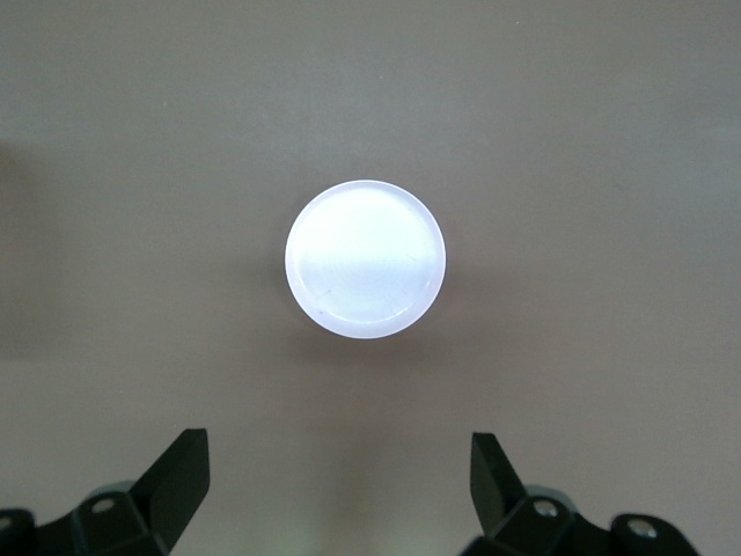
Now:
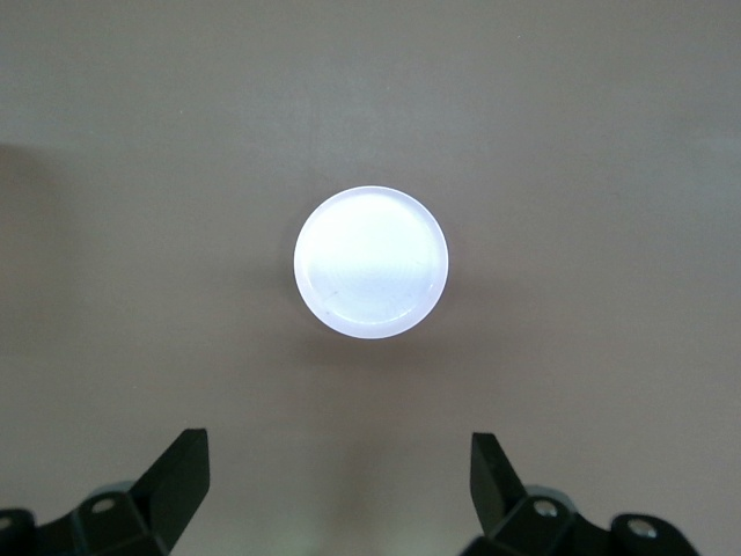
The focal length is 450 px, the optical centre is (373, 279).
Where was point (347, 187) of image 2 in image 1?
[340, 181]
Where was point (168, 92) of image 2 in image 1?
[151, 82]
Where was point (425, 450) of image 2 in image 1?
[423, 450]
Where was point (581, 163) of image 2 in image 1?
[582, 155]
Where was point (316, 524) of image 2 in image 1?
[312, 527]
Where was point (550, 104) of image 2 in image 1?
[550, 93]
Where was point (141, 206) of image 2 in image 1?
[125, 203]
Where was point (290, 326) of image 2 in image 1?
[282, 325]
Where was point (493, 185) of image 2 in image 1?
[492, 178]
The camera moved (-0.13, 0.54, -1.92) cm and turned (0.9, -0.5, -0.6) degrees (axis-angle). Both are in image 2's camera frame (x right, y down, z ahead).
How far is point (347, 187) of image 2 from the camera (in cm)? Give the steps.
Match in image 1: (340, 181)
Lens distortion: small
Without the rotation = (340, 181) rotated by (-0.9, 0.5, 0.6) degrees = (345, 188)
Disparity in x = 345 - 347 = -2 px, too small to triangulate
Depth ≈ 54.0 cm
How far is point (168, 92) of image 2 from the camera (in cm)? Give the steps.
Match in image 1: (151, 82)
Lens distortion: small
Without the rotation = (151, 82) rotated by (-0.9, 0.5, 0.6) degrees = (159, 89)
Disparity in x = 159 - 168 = -9 px, too small to triangulate
Depth ≈ 51.5 cm
